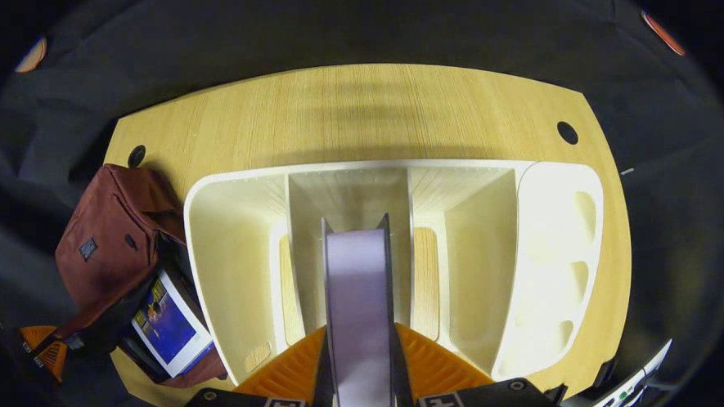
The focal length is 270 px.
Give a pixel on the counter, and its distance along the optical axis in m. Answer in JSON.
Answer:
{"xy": [358, 105], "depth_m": 0.394}

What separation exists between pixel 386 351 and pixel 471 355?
190 mm

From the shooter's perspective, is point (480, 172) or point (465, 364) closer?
point (465, 364)

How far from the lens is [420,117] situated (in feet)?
1.283

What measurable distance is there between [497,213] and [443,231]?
0.144 meters

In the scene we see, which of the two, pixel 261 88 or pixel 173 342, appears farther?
pixel 261 88

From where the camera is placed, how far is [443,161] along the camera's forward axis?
17.1 cm

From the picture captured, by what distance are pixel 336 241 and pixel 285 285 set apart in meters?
0.244

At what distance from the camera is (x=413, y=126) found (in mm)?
387

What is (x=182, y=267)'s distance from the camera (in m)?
0.280

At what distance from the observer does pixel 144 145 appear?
38.2 cm

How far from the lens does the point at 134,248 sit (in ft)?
0.813

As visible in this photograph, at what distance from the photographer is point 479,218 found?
0.773ft

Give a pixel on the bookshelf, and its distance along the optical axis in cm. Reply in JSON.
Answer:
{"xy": [236, 265], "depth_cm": 24.3}

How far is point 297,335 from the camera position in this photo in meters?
0.312

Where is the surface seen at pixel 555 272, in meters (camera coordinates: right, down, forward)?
(0.169, 0.063, 0.177)

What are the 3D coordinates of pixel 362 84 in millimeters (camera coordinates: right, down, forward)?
(2, -229, 405)

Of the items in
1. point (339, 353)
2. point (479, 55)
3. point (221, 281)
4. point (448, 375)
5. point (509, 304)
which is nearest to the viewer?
point (448, 375)

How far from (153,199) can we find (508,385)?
41.9 cm
